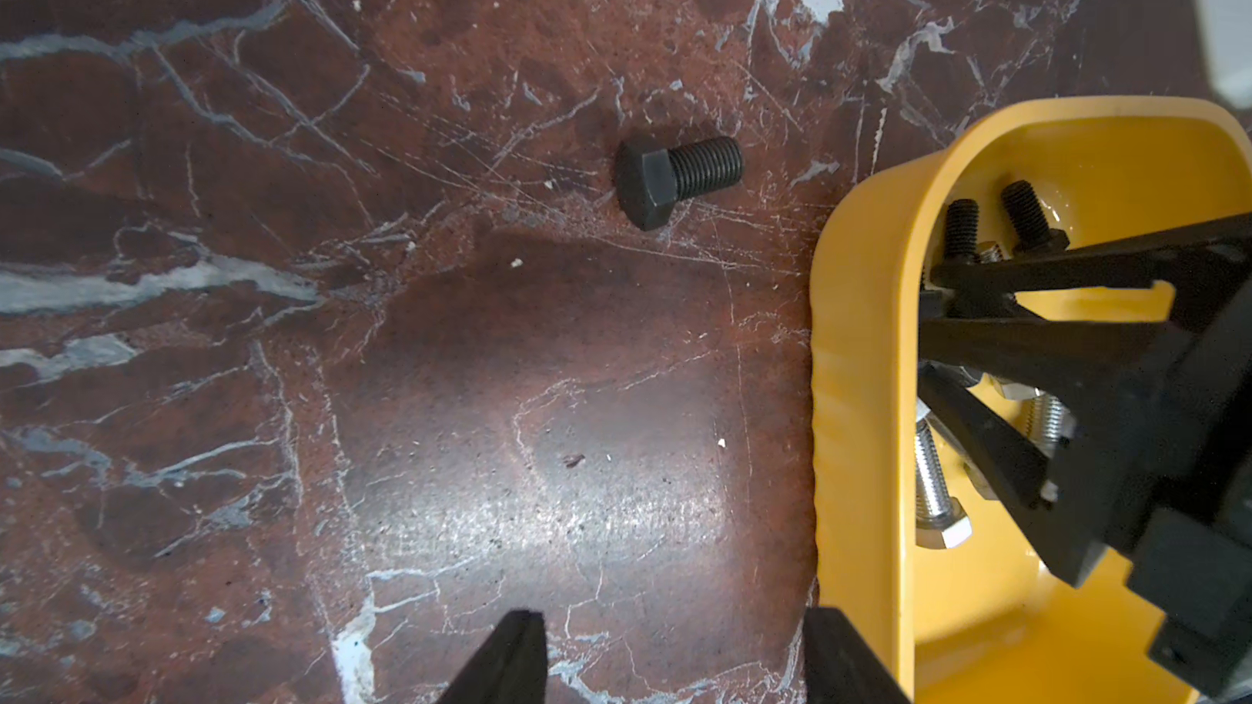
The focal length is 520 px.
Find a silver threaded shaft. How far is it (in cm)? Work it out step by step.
Pixel: (935, 504)
Opposite edges: (932, 435), (933, 521)
Apparent size = sqrt((933 - 932)^2 + (521 - 435)^2) = 86 px
Physical size: about 3.4 cm
Depth = focal length * physical size / apparent size = 520 * 3.4 / 86 = 20.6 cm
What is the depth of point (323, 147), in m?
0.145
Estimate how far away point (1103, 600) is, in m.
0.244
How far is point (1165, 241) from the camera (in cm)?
14.8
